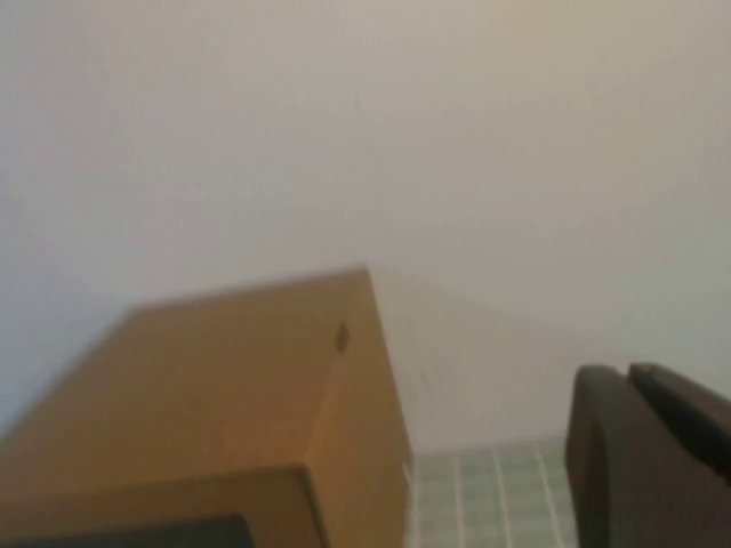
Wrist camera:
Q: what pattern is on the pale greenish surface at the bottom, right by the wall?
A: a grid of lighter lines
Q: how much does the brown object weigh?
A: can't tell from the photo
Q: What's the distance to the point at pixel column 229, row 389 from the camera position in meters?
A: 0.522 m
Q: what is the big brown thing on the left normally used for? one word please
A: storage
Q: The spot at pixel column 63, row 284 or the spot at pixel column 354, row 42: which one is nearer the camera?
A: the spot at pixel column 354, row 42
